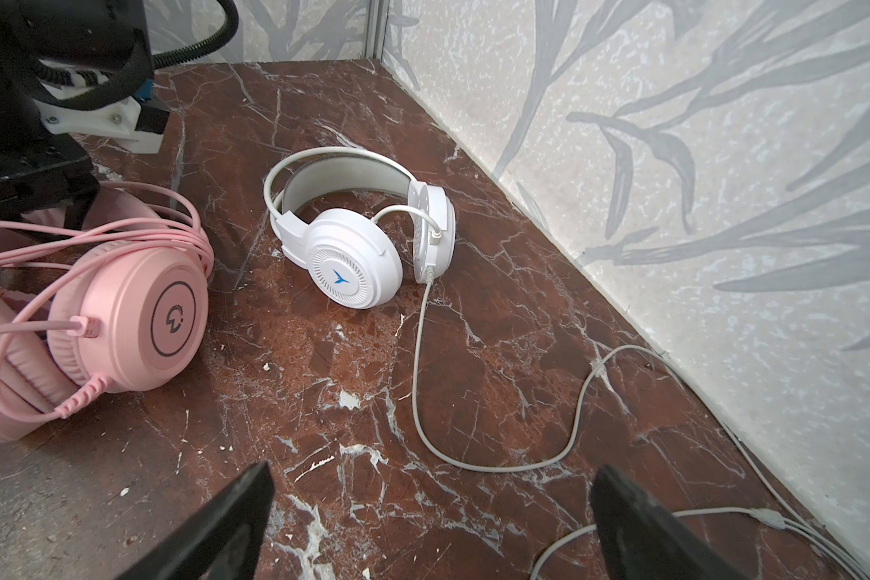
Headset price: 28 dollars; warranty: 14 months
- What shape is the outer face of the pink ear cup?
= The outer face of the pink ear cup is round.
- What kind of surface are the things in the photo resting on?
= A reddish-brown marble-patterned surface
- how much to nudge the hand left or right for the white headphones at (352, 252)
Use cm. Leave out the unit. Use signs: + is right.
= -6.1
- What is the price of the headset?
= The headset costs 28 dollars.
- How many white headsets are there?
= One white headset
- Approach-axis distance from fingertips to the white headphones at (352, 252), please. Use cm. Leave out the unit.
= 20.0
